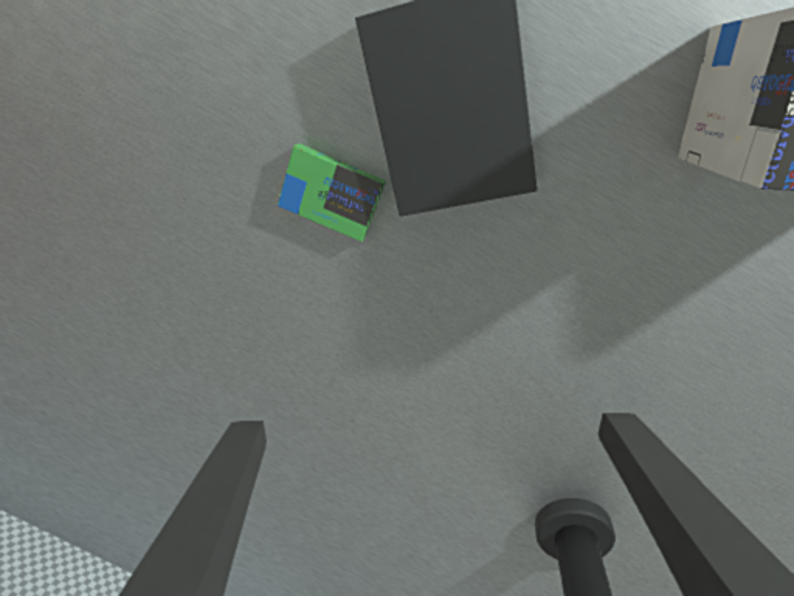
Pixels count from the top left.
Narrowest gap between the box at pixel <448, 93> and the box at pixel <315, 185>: 11 millimeters
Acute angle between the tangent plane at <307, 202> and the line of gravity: 90 deg
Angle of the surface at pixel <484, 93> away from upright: 90 deg
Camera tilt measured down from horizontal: 64 deg
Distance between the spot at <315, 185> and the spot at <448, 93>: 144 millimeters
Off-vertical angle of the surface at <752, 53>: 0 deg
